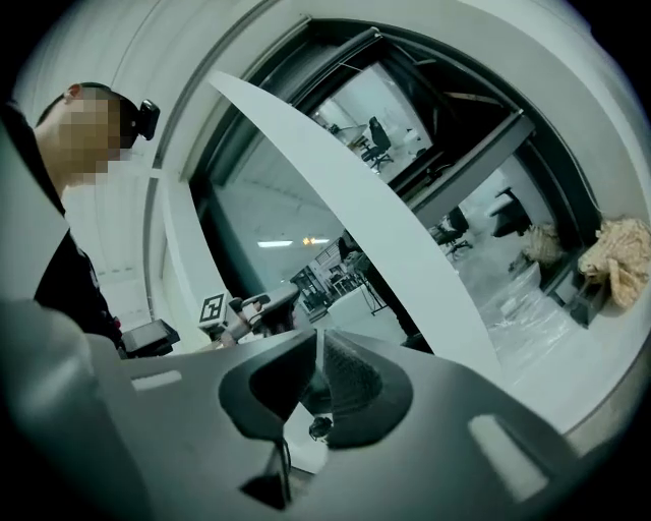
Estimate the true distance between the spot at pixel x=182, y=263 and the spot at pixel x=192, y=220. In centimetres, please. Use a full sentence.
As the crow flies, the spot at pixel x=182, y=263 to the spot at pixel x=192, y=220 is 33.5 centimetres.
How long would a straight line from the spot at pixel x=226, y=342 to the spot at pixel x=395, y=229 be? In centimetres, please. Use a full sentence.
Between the spot at pixel x=226, y=342 and the spot at pixel x=395, y=229, the distance is 32.1 centimetres.
Let me know the depth of the spot at pixel x=396, y=206. In centimetres, please. Use a full sentence.
The camera is separated from the spot at pixel x=396, y=206 by 19.4 centimetres.
Need to know the nearer one: the spot at pixel x=192, y=220 or the spot at pixel x=182, y=263. Use a full sentence.
The nearer to the camera, of the spot at pixel x=192, y=220 and the spot at pixel x=182, y=263, is the spot at pixel x=182, y=263.
Now find how far the spot at pixel x=426, y=328 is from the spot at pixel x=195, y=173. In centimetres, please. Use a full sentence.
A string stretched from the spot at pixel x=195, y=173 to the spot at pixel x=426, y=328 would measure 168.9 centimetres.
Find which of the spot at pixel x=226, y=342 and the spot at pixel x=195, y=173 lies farther from the camera. Use a full sentence.
Between the spot at pixel x=195, y=173 and the spot at pixel x=226, y=342, the one that lies farther from the camera is the spot at pixel x=195, y=173.
